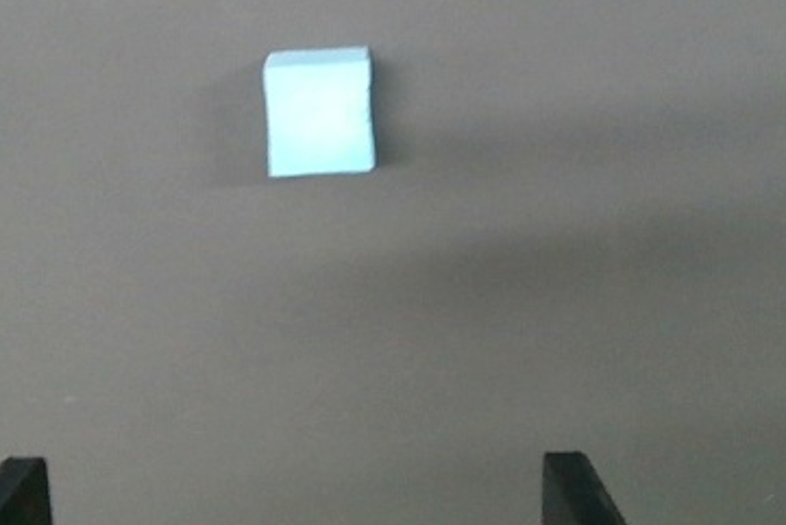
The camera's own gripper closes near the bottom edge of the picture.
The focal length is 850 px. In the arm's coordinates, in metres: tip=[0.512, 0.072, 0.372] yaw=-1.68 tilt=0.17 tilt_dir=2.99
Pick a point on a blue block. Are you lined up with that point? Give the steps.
Blue block: pixel (318, 114)
Spot straight below the gripper: (337, 155)
Gap right in the image ~ -0.009 m
Gap up in the image ~ 0.024 m
Image right, in the arm's axes = (cos(yaw), sin(yaw)) = (cos(-1.68), sin(-1.68)) = (-0.109, -0.994)
Image up, in the arm's axes = (-sin(yaw), cos(yaw)) = (0.994, -0.109)
Move = gap right * image right + gap up * image up = -0.009 * (-0.109, -0.994) + 0.024 * (0.994, -0.109) = (0.025, 0.006) m
New position = tip + move = (0.512, 0.072) + (0.025, 0.006) = (0.537, 0.078) m
Distance to move = sqrt(0.025**2 + 0.006**2) = 0.026 m
Lined up (within 0.02 m)? 0.026 >= 0.02, so no
